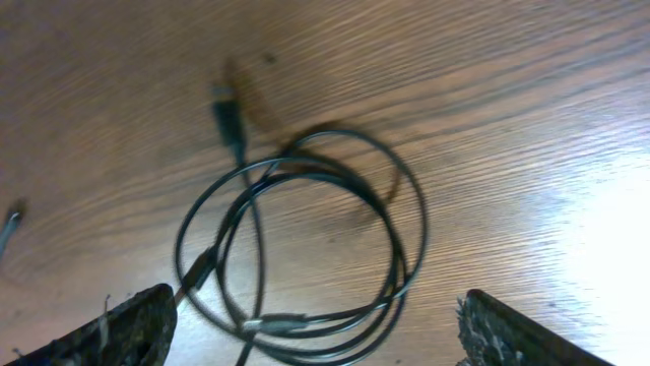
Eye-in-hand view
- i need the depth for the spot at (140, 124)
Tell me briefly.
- That's 0.211 m.
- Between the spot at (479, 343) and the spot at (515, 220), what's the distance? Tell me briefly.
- Looks like 0.109 m.
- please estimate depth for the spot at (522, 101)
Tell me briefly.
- About 0.152 m from the camera.
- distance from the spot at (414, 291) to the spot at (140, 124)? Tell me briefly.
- Around 0.203 m, point to point.
